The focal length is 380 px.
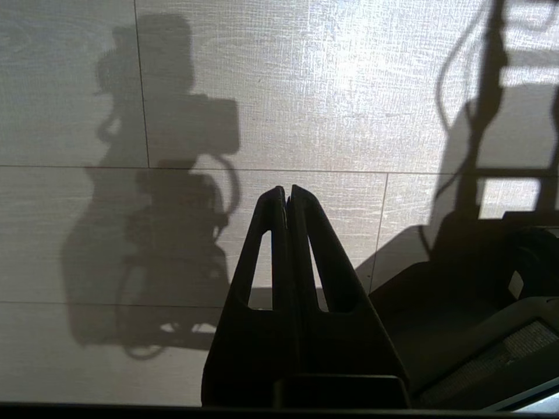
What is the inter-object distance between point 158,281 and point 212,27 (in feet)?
1.05

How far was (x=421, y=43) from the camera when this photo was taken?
16.03 inches

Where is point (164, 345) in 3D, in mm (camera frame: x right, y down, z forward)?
(-167, 198, 538)

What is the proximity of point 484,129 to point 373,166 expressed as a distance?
0.13 metres

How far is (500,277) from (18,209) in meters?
0.60

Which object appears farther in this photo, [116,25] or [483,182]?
[483,182]

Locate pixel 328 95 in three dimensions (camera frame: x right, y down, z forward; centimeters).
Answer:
(5.3, -12.5, 42.3)

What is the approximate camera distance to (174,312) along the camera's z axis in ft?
1.70

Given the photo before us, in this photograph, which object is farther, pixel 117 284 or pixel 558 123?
pixel 117 284

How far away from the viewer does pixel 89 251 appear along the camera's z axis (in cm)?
47.9

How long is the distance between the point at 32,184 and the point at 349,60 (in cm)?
39.8

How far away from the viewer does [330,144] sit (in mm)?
442

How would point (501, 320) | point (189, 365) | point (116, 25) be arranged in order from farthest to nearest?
1. point (189, 365)
2. point (116, 25)
3. point (501, 320)

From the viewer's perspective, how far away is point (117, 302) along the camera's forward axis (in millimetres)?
508

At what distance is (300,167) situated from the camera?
1.479ft

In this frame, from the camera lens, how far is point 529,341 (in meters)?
0.30

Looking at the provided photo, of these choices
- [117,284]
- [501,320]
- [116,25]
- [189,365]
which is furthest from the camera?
[189,365]

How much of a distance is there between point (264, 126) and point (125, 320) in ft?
1.09

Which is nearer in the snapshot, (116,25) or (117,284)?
(116,25)

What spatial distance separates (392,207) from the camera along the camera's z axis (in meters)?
0.47

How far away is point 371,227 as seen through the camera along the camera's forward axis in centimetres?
48.3

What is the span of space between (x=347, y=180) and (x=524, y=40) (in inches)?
8.97

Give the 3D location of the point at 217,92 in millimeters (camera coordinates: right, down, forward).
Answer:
(-69, -129, 415)
